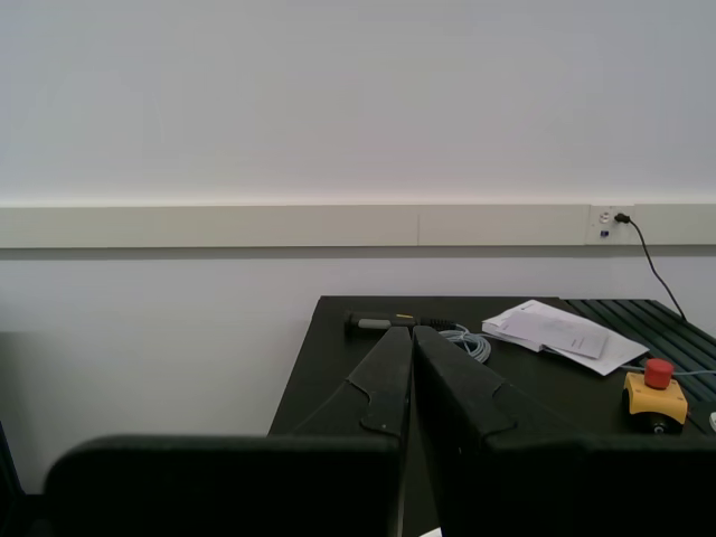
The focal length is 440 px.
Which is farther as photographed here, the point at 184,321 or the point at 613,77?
the point at 184,321

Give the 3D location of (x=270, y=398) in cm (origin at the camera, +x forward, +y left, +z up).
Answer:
(126.2, 28.6, -37.5)

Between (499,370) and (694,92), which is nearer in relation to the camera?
(499,370)

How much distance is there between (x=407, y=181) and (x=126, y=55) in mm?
717

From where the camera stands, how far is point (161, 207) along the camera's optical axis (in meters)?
1.073

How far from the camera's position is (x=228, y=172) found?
1.075 metres

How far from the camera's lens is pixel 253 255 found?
114.5cm

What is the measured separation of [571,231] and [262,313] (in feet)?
2.782

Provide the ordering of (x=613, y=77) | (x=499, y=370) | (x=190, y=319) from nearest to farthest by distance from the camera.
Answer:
(x=499, y=370) < (x=613, y=77) < (x=190, y=319)

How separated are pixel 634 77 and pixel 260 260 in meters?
1.012

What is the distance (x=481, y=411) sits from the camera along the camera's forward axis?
0.208ft

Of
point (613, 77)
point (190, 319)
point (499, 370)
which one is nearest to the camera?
point (499, 370)

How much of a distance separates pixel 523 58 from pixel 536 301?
1.913 ft

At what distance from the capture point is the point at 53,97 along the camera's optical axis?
3.366ft

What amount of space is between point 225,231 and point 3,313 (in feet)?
2.235

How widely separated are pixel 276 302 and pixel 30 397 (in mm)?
794

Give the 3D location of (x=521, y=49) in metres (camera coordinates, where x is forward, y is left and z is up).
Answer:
(0.992, -0.350, 0.503)

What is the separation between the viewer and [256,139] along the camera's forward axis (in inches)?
41.37

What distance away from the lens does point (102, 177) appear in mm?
1077

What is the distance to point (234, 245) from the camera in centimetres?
110.8

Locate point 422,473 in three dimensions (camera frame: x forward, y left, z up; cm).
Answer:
(58.2, -7.1, -27.4)

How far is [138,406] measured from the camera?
4.167 feet

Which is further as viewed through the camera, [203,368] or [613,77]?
[203,368]
